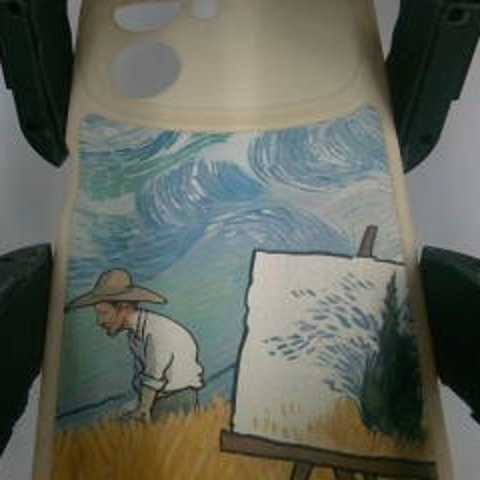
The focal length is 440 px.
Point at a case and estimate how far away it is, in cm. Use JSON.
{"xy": [243, 301], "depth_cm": 8.0}
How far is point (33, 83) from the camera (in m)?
0.100
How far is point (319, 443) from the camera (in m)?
0.074
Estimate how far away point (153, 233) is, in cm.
8.4
